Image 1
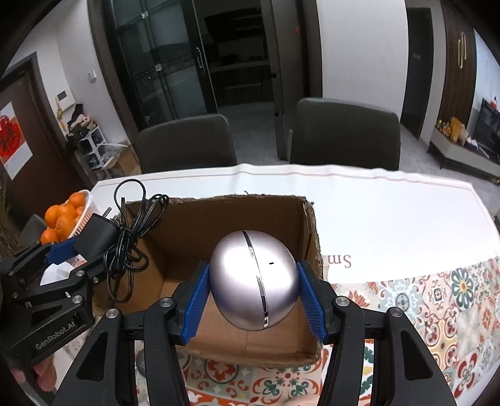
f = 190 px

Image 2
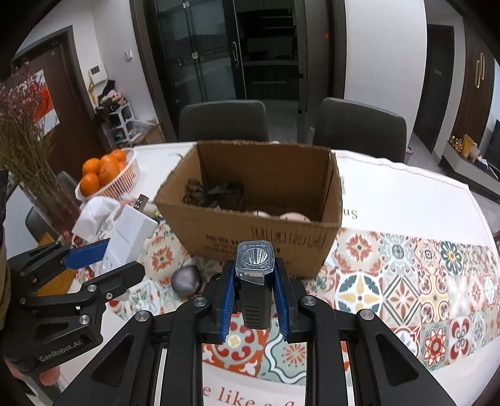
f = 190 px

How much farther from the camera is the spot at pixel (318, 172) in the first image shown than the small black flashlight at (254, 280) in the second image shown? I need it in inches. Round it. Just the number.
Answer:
13
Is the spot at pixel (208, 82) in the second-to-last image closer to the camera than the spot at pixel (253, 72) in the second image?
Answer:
yep
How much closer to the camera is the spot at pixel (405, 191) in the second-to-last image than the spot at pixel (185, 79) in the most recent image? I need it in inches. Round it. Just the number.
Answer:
35
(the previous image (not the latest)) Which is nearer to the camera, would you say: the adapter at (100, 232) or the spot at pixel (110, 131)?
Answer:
adapter at (100, 232)
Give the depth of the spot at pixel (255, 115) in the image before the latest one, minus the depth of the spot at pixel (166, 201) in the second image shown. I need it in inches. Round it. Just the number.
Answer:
86
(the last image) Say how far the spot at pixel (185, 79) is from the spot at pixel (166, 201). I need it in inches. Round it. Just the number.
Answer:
61
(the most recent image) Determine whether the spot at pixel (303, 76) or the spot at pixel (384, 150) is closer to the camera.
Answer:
spot at pixel (384, 150)
